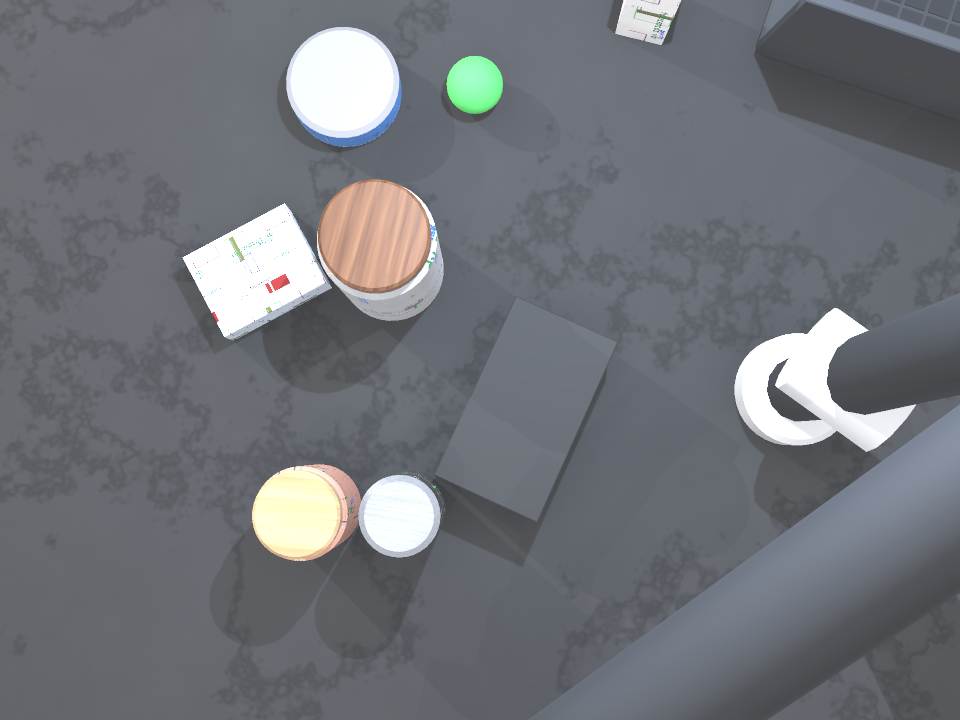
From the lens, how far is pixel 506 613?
0.88 meters

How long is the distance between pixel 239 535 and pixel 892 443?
19.66 inches

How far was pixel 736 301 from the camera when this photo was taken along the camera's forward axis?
2.952ft

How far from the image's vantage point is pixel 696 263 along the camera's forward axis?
0.90m

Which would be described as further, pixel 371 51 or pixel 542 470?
pixel 371 51

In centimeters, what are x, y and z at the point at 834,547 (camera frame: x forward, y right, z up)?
(38.0, 11.5, -6.1)

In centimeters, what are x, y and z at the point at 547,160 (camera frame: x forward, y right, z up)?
(90.9, 5.2, 15.4)

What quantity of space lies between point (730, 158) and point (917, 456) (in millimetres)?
569

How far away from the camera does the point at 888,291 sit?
0.90m

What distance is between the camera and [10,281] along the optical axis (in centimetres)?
90.3

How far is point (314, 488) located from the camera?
30.52 inches

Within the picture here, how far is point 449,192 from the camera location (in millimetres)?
907

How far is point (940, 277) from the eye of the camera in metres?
0.90

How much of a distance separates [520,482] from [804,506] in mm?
227

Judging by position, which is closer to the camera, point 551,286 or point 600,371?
point 600,371

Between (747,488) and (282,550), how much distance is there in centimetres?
35.3

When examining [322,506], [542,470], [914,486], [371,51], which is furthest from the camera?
[371,51]
